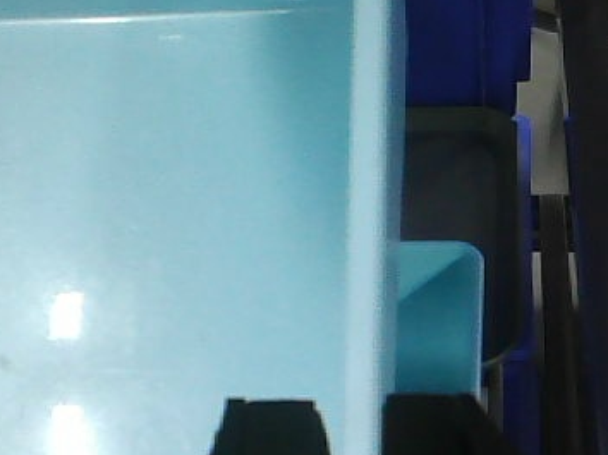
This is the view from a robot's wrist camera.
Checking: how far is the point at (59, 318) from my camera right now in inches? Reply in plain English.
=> Relative to the camera, the point at (59, 318) sits at a depth of 8.7 inches.
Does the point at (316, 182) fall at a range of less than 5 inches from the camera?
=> No
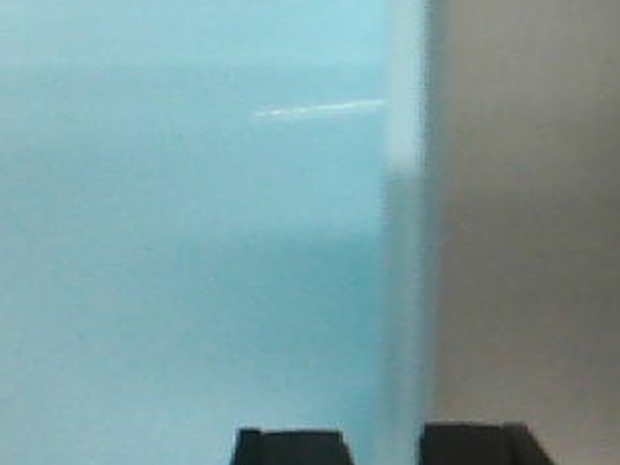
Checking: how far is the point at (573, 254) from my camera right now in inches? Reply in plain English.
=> Relative to the camera, the point at (573, 254) sits at a depth of 57.1 inches.
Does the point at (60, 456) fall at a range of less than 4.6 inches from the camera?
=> No
